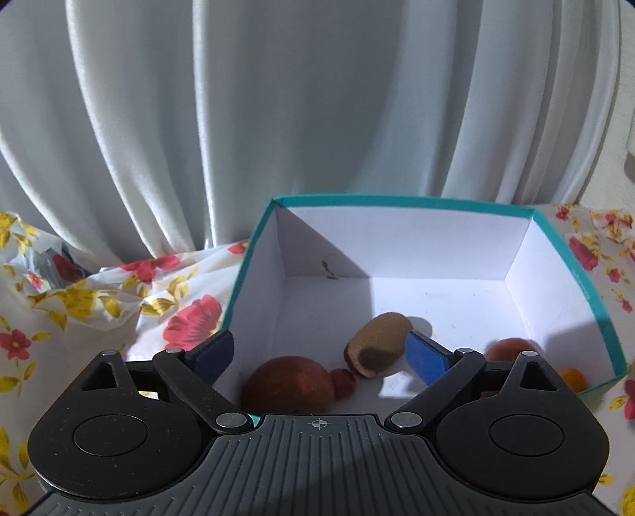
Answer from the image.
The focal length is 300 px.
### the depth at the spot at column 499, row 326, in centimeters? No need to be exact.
28 cm, roughly.

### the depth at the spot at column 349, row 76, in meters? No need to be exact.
About 0.29 m from the camera.

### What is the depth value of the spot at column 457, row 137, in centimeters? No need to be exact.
It's roughly 37 cm from the lens.

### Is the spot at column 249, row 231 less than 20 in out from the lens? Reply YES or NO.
YES.

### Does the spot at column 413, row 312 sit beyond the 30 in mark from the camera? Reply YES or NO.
NO.

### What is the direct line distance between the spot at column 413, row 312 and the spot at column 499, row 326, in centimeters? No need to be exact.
Estimated: 10 cm.

